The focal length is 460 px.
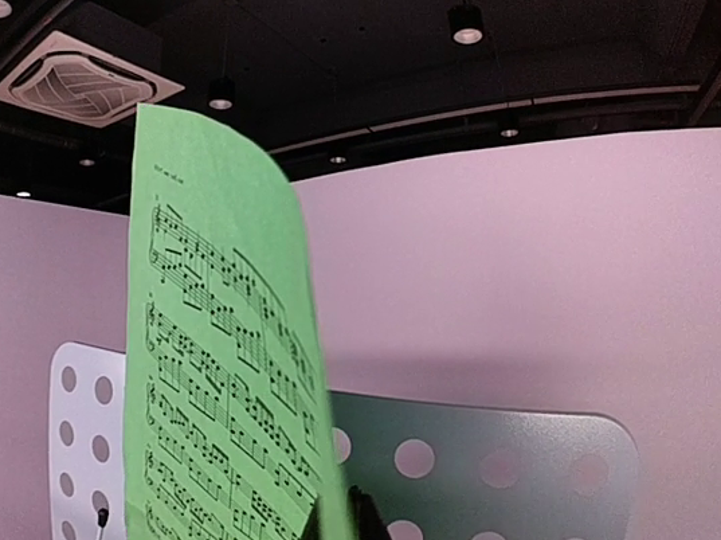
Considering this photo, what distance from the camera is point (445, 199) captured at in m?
0.602

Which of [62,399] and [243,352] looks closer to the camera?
[243,352]

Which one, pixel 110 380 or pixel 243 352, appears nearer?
pixel 243 352

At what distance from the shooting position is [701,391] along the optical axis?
454mm

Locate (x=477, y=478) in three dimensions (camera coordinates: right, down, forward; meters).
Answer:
(0.058, 0.102, 0.205)

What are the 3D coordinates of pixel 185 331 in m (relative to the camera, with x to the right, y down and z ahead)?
(-0.056, 0.020, 0.138)

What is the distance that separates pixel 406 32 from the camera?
3.338 metres

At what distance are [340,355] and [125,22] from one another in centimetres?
257.2

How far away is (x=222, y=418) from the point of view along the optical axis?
5.21 inches

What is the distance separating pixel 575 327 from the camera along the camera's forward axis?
0.522m

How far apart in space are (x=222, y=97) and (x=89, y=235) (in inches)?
86.39

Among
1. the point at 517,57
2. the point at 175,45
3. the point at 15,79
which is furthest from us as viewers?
the point at 517,57

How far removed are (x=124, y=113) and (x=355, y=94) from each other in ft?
7.035

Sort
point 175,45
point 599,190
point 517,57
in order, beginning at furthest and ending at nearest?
point 517,57
point 175,45
point 599,190

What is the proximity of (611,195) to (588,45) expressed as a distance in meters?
3.640

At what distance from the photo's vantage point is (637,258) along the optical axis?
1.622 ft

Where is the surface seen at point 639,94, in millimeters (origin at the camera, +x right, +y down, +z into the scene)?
(2176, -1356, 2928)

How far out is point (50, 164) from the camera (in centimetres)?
330.8

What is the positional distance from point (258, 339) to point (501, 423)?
14.1cm

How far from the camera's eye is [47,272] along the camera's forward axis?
65.2 centimetres

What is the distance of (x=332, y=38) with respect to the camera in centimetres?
337.4

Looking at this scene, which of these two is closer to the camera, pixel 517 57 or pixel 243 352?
pixel 243 352

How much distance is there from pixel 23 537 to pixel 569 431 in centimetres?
82.2
